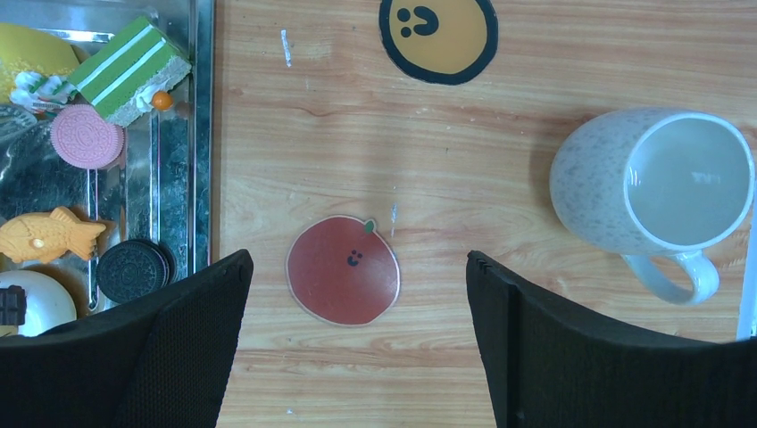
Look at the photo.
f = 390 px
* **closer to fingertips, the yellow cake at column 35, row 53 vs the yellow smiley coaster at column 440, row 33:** yellow smiley coaster
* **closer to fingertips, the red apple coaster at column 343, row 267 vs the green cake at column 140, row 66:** red apple coaster
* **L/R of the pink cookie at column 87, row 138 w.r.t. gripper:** left
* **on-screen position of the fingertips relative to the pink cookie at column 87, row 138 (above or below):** below
